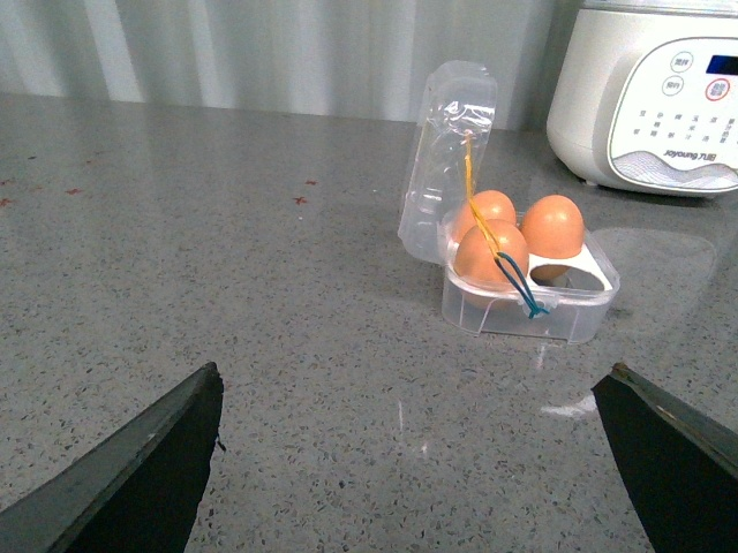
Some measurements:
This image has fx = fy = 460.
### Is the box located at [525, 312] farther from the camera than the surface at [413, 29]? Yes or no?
No.

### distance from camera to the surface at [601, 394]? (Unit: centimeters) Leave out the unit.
10.0

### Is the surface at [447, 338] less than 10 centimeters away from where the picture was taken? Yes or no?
No.

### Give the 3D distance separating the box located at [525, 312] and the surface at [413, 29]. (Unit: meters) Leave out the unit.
0.559

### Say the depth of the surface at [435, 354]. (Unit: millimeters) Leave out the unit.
254

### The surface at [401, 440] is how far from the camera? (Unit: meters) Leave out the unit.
0.204

